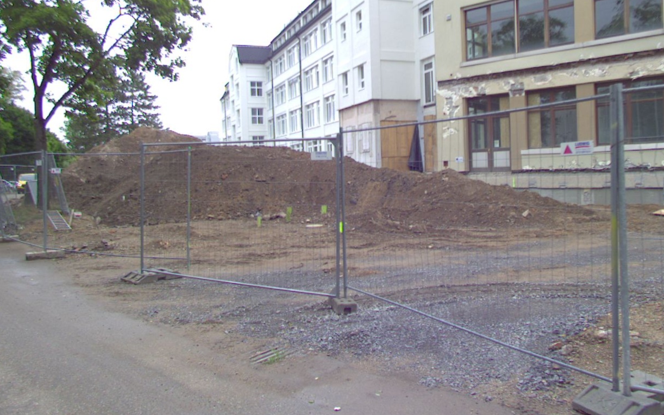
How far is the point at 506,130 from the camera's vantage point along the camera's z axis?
80.5 feet

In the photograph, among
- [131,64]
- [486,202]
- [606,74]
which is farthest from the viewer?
[606,74]

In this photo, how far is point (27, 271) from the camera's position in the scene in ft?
31.9

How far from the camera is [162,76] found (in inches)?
687

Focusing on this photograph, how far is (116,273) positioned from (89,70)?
11426mm

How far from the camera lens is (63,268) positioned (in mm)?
9821

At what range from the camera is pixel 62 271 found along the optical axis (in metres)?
9.47

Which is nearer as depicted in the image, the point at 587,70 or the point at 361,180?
the point at 361,180

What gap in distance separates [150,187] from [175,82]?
3.86 metres

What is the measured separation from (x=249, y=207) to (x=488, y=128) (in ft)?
58.3

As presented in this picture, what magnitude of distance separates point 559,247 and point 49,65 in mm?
16850

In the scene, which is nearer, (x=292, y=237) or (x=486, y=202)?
(x=292, y=237)

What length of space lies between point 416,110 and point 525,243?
28918 millimetres

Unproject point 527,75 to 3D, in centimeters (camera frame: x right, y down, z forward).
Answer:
(867, -570, 2350)

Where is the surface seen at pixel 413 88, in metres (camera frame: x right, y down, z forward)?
(5.93, -8.33, 38.56)

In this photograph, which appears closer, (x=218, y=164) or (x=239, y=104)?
(x=218, y=164)

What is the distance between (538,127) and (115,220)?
57.7ft

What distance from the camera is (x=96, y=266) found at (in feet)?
32.3

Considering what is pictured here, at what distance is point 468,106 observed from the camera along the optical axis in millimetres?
25757

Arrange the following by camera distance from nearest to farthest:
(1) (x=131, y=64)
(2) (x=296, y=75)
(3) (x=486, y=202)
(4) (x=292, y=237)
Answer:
(4) (x=292, y=237) < (3) (x=486, y=202) < (1) (x=131, y=64) < (2) (x=296, y=75)

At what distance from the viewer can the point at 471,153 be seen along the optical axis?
84.3 feet

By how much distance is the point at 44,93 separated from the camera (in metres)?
18.1

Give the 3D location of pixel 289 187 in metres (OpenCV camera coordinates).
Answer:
(-1.37, -0.65, 17.89)
